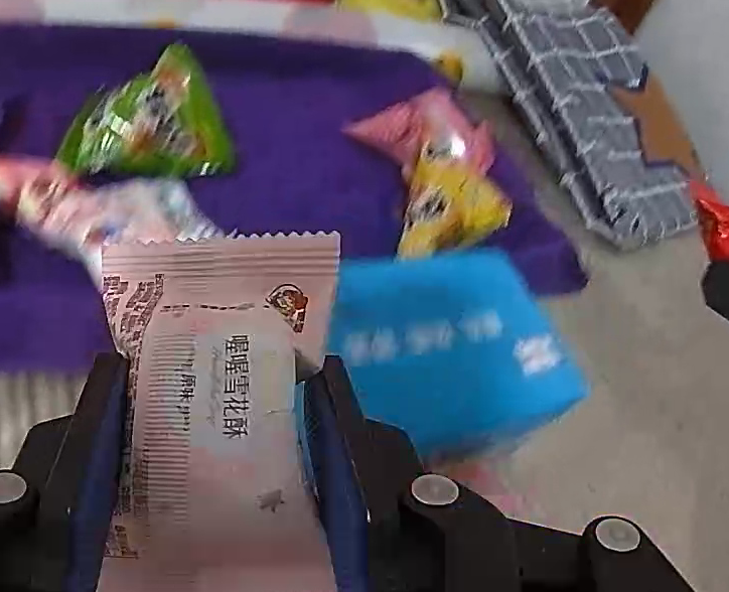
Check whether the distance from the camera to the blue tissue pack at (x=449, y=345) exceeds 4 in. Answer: Yes
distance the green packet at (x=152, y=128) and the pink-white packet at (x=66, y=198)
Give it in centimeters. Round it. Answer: 7 cm
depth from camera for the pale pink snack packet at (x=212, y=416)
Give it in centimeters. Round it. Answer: 11 cm
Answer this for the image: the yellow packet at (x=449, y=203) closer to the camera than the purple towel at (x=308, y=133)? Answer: Yes
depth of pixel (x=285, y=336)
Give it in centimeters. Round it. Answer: 12 cm
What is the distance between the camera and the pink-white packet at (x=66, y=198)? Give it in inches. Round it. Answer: 9 in
